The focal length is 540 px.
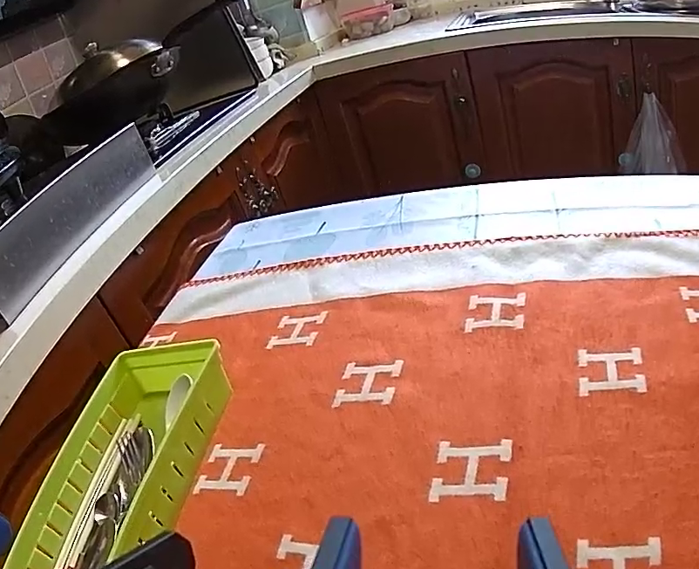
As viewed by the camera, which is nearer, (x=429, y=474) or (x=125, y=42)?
(x=429, y=474)

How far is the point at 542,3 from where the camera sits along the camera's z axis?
1370 mm

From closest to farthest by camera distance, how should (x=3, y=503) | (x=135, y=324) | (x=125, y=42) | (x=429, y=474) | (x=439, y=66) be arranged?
(x=429, y=474) → (x=3, y=503) → (x=135, y=324) → (x=125, y=42) → (x=439, y=66)

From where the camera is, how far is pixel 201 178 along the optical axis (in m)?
0.779

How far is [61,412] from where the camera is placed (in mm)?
517

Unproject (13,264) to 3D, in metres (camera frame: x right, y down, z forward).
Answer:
(-0.378, -0.042, 0.514)

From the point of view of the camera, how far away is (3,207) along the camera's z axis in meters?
0.640

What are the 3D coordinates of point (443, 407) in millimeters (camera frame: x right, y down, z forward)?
(62, 82, 344)

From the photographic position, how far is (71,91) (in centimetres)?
85.4

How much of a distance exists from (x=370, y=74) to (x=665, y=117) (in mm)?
668

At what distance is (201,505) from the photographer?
340 millimetres

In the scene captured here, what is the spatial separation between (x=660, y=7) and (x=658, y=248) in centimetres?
103.4

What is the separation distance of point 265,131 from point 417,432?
80.5 centimetres

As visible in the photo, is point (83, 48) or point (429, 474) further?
point (83, 48)

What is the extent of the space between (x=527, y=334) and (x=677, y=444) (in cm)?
14.3

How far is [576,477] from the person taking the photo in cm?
26.7

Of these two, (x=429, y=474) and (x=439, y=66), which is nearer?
(x=429, y=474)

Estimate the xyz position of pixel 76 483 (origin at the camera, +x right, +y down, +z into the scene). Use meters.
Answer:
(-0.228, 0.146, 0.370)

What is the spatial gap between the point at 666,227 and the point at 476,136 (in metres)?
0.795

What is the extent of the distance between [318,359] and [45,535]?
0.265m

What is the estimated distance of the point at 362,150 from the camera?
4.218 feet

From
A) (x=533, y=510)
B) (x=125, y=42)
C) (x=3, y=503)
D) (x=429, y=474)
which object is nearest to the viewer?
(x=533, y=510)

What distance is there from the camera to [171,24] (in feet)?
3.505
